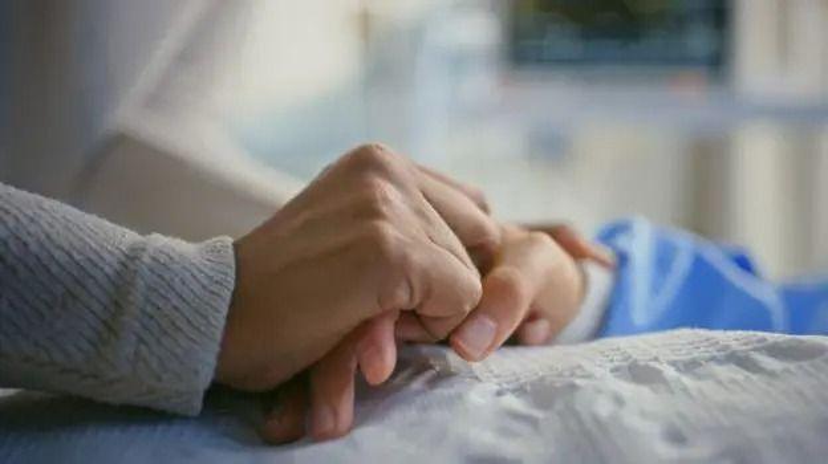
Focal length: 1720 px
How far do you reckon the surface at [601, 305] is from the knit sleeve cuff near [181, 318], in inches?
16.2
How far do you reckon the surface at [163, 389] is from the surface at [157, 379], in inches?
0.3
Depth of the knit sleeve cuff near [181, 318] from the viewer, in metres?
0.868
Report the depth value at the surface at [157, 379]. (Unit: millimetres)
870
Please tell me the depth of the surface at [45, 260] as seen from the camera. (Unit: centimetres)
86.0
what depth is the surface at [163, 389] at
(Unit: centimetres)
87.5
